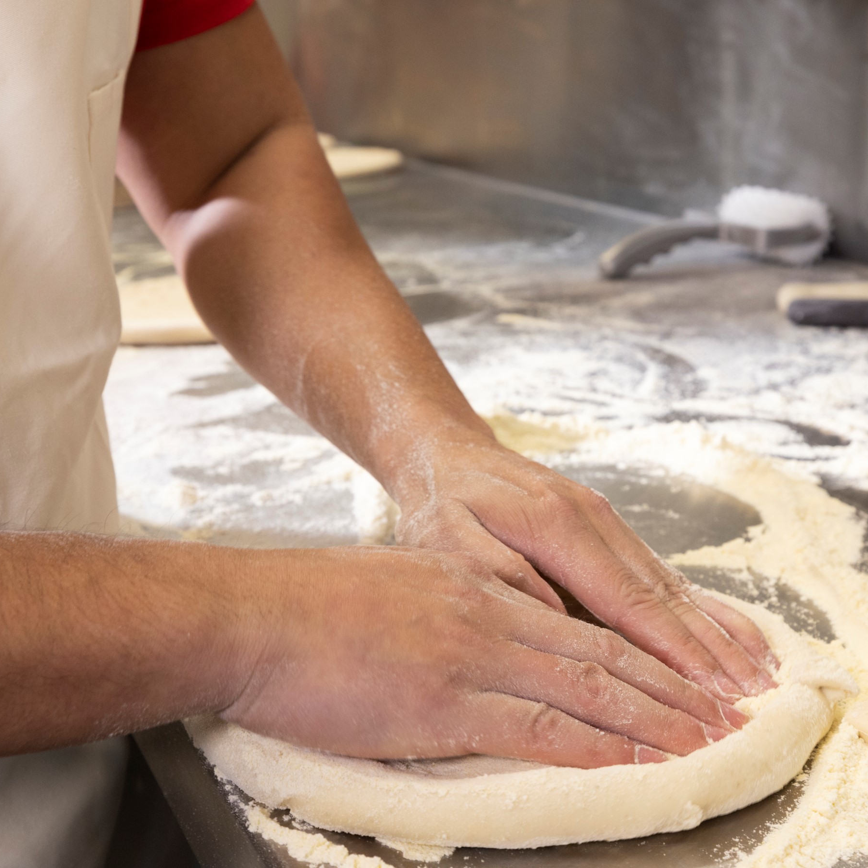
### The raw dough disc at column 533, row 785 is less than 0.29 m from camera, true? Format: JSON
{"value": false}

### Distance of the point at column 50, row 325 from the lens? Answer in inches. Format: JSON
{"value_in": 23.1}

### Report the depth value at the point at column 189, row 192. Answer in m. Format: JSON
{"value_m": 0.749}

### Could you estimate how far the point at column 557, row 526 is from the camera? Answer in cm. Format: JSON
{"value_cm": 59.5}

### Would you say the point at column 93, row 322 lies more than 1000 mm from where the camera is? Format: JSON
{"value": false}

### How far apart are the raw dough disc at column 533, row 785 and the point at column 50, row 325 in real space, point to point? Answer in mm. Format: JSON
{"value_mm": 258}

